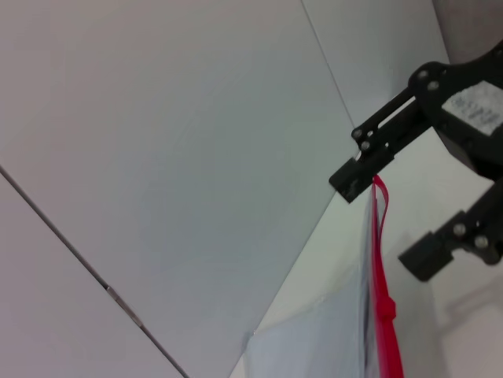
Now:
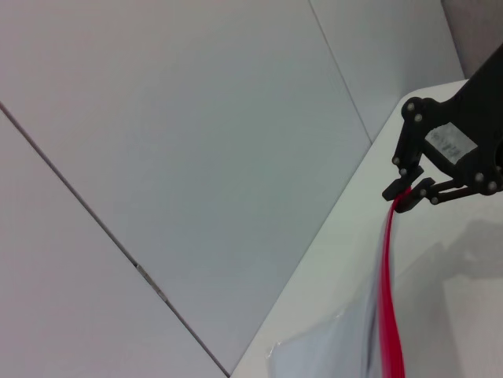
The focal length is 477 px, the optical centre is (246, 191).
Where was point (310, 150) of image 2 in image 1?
[298, 154]
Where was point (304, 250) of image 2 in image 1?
[292, 262]
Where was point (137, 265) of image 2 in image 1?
[107, 287]
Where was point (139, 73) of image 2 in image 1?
[110, 70]
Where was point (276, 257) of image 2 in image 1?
[262, 271]
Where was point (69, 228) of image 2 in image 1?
[27, 249]
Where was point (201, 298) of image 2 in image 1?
[180, 320]
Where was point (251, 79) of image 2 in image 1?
[236, 77]
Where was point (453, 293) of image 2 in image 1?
[456, 314]
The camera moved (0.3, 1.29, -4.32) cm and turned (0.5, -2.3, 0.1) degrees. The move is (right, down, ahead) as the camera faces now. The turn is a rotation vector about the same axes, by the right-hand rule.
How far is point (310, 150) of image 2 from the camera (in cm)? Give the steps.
Match in image 1: (298, 154)
Lens distortion: small
Without the rotation = (298, 154) rotated by (-0.5, 2.3, -0.1) degrees = (317, 158)
Parallax in y = 158 - 150 = 8 px, too small to triangulate
Estimated depth ≈ 59.8 cm
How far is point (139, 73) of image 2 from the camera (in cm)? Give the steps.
Match in image 1: (110, 70)
Lens distortion: small
Without the rotation = (110, 70) rotated by (-0.5, 2.3, -0.1) degrees = (131, 76)
Parallax in x = 131 - 139 = -8 px, too small to triangulate
Estimated depth ≈ 42.2 cm
